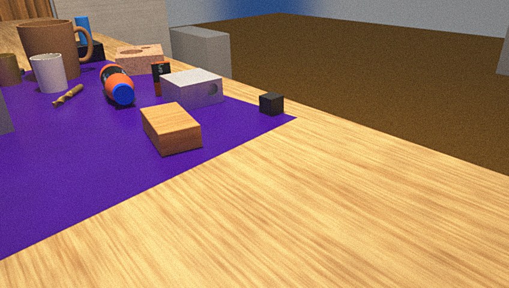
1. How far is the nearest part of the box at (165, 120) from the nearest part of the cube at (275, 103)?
11 cm
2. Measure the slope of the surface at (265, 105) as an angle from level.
90 degrees
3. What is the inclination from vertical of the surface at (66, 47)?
3 degrees
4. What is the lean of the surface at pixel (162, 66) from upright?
1 degree
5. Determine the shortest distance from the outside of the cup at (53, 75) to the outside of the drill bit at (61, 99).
2 cm
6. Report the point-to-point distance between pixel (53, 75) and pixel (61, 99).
7 cm
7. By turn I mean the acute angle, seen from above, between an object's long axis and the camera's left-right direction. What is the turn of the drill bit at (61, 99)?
89 degrees
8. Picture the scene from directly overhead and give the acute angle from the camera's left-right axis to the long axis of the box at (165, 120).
62 degrees
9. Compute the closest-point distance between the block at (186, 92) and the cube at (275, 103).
7 cm
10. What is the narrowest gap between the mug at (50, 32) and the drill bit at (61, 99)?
7 cm
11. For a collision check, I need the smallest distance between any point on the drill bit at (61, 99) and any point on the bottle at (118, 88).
4 cm
